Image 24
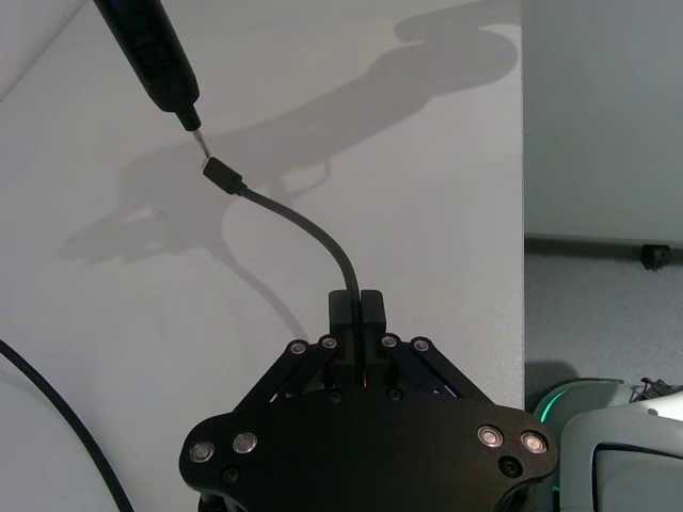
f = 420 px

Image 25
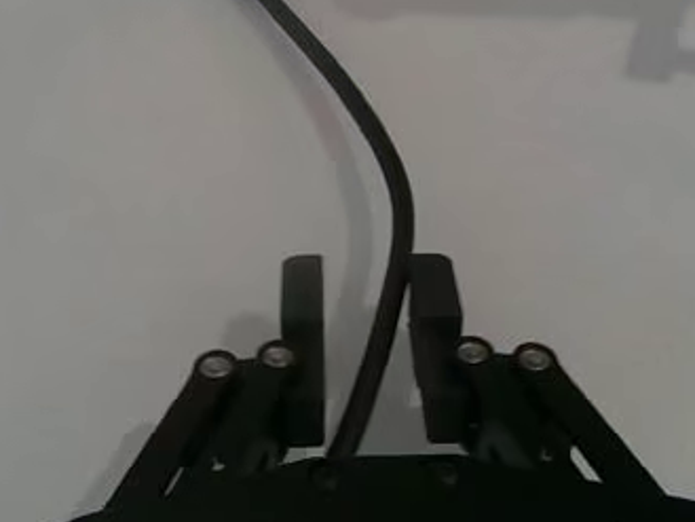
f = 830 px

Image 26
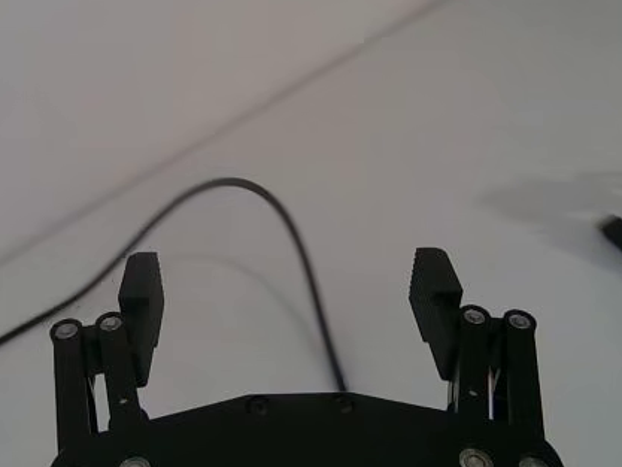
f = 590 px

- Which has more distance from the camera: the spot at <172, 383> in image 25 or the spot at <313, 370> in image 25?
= spot at <172, 383> in image 25
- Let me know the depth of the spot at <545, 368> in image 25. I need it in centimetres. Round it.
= 15
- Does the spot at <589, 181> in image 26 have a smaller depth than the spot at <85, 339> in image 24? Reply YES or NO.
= NO.
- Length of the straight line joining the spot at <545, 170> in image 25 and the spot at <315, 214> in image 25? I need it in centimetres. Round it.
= 6
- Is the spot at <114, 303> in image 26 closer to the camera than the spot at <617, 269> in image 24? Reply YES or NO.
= YES.
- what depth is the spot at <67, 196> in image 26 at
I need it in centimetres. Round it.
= 44
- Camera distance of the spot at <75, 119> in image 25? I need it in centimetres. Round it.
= 22
